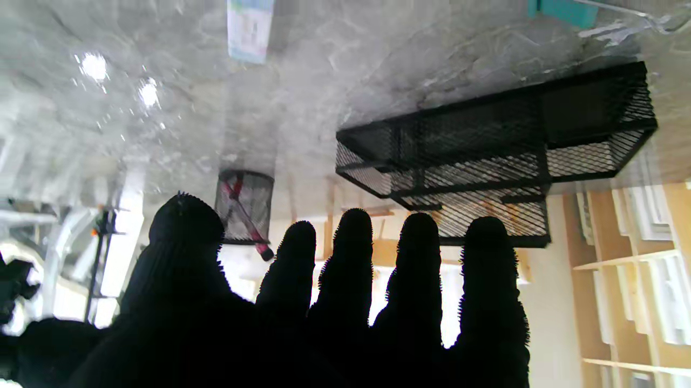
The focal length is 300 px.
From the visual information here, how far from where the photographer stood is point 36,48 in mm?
179

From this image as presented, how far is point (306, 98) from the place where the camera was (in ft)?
0.731

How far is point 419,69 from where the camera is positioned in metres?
0.185

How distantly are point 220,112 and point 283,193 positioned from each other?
0.922 feet

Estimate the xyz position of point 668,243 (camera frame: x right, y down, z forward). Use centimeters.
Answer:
(40.2, 5.6, 35.0)

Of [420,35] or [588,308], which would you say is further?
[588,308]

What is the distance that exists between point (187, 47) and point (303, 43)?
70mm

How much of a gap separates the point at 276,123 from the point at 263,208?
0.192m

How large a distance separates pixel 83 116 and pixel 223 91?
155mm

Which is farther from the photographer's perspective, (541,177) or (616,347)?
(616,347)

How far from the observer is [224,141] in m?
0.309

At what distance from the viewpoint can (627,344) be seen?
0.335 metres

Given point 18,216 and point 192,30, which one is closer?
point 192,30

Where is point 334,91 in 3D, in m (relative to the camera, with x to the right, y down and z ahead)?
(-0.002, -0.077, 0.211)

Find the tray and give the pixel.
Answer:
(497, 145)

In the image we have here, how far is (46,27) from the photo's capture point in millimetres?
162

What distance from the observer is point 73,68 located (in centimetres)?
19.9

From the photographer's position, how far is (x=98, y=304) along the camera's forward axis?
1122mm
